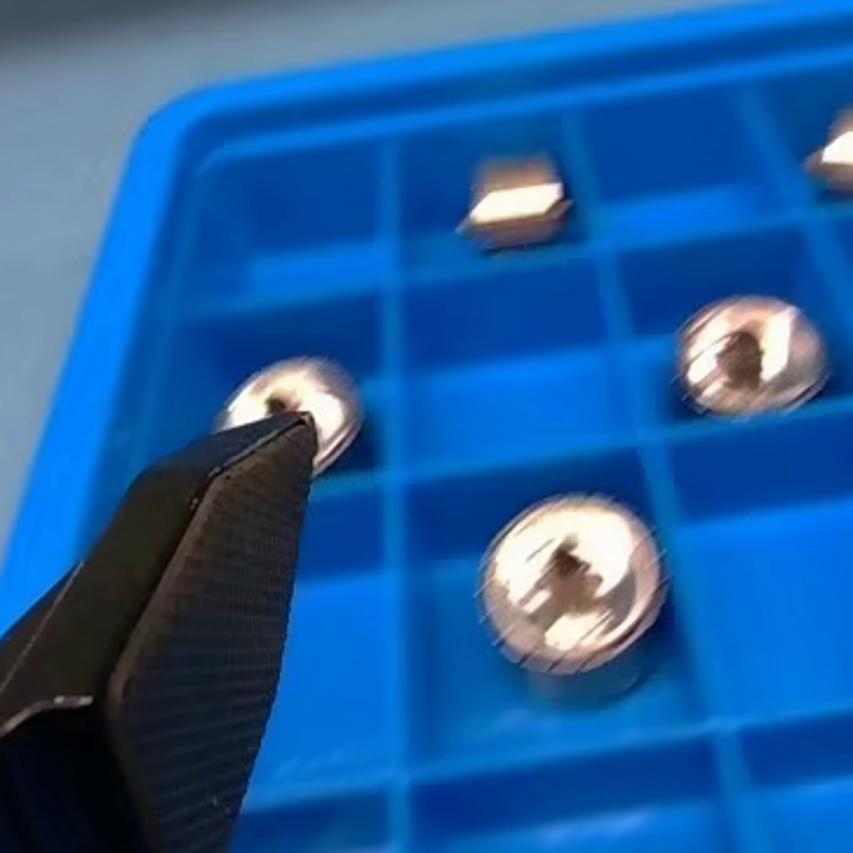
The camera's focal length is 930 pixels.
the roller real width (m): 0.035
